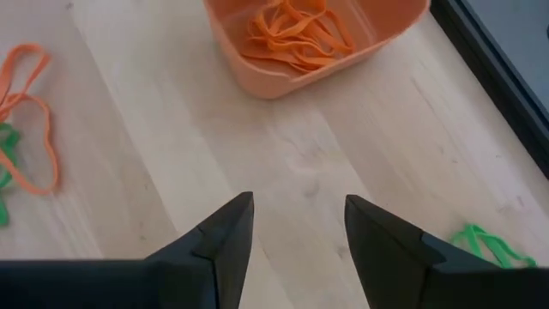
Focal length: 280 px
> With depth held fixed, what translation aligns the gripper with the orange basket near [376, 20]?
right: 3.1 inches, up: 3.2 inches
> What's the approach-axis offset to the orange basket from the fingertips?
6.9 inches
